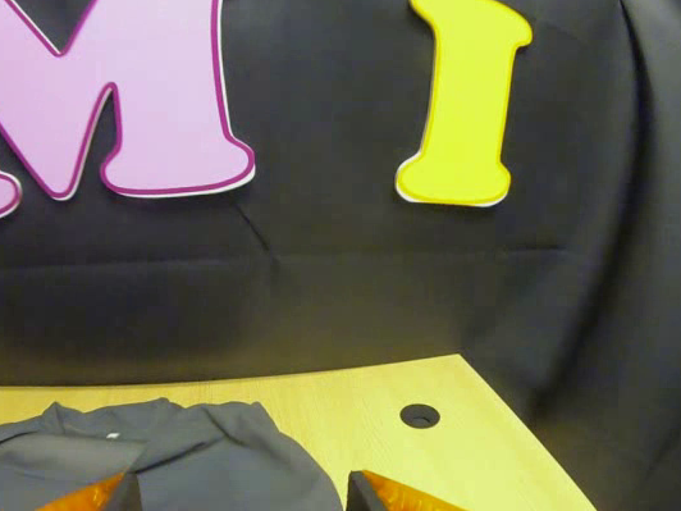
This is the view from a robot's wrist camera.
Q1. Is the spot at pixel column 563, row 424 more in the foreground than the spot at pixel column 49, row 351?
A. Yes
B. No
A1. B

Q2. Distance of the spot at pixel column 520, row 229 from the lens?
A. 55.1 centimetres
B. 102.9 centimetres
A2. A

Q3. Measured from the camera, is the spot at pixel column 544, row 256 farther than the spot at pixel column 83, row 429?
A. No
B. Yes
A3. B

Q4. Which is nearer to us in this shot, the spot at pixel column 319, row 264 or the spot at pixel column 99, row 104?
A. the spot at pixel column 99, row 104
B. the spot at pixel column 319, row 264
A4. A

